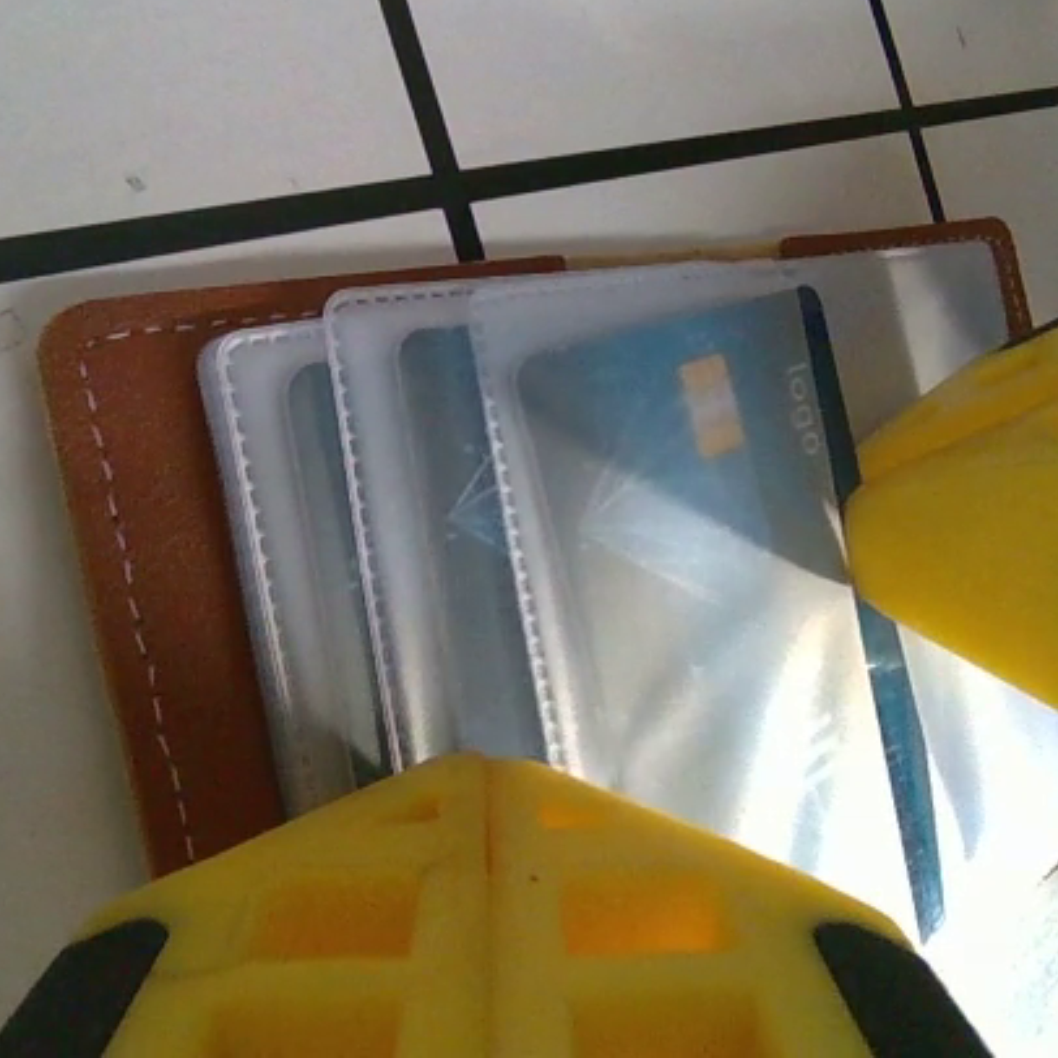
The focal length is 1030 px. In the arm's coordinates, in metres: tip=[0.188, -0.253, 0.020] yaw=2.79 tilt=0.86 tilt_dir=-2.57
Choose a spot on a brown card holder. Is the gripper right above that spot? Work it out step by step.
Brown card holder: at (118, 355)
Spot straight below the gripper: (398, 795)
Gap right in the picture ≈ -0.032 m
Gap up in the picture ≈ 0.040 m
Picture right, in the arm's axes = (cos(yaw), sin(yaw)) = (cos(2.79), sin(2.79)) = (-0.939, 0.344)
Picture up, in the arm's axes = (-sin(yaw), cos(yaw)) = (-0.344, -0.939)
Move = gap right × picture right + gap up × picture up = -0.032 × (-0.939, 0.344) + 0.040 × (-0.344, -0.939) = (0.016, -0.049) m
Target = tip + move = (0.188, -0.253) + (0.016, -0.049) = (0.204, -0.302) m
Distance to move = √(0.016² + (-0.049)²) = 0.052 m
Lined up (within 0.02 m)? 0.052 ≥ 0.02, so no
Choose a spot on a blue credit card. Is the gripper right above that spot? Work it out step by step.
Blue credit card: at (691, 439)
Spot straight below the gripper: (398, 795)
Gap right in the picture ≈ 0.028 m
Gap up in the picture ≈ 0.038 m
Picture right, in the arm's axes = (cos(yaw), sin(yaw)) = (cos(2.79), sin(2.79)) = (-0.939, 0.344)
Picture up, in the arm's axes = (-sin(yaw), cos(yaw)) = (-0.344, -0.939)
Move = gap right × picture right + gap up × picture up = 0.028 × (-0.939, 0.344) + 0.038 × (-0.344, -0.939) = (-0.039, -0.026) m
Target = tip + move = (0.188, -0.253) + (-0.039, -0.026) = (0.149, -0.279) m
Distance to move = √((-0.039)² + (-0.026)²) = 0.047 m
Lined up (within 0.02 m)? 0.047 ≥ 0.02, so no
